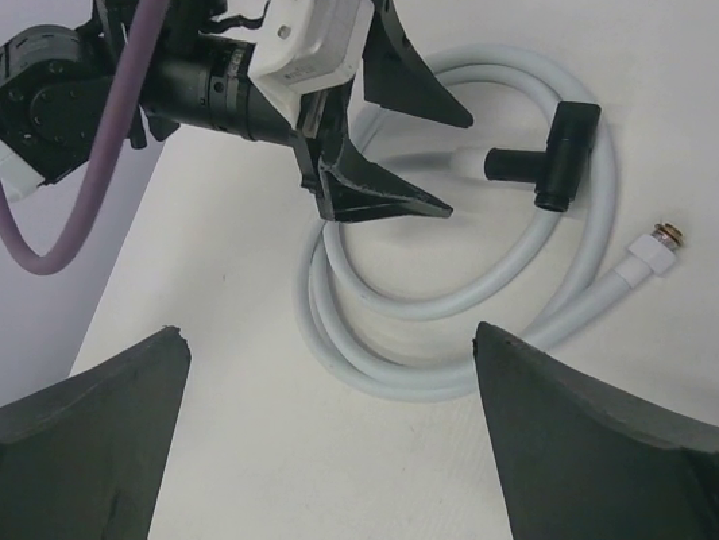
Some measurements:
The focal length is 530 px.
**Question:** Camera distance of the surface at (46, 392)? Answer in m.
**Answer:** 0.094 m

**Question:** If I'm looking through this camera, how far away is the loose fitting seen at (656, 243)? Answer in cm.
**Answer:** 29.3 cm

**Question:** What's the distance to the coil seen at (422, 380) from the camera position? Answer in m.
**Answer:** 0.365 m

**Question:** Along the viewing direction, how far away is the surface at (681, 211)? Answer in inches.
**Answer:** 11.7 in

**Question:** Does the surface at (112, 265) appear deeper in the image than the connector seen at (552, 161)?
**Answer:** Yep

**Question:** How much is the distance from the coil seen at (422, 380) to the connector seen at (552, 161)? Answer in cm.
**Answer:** 16.5 cm

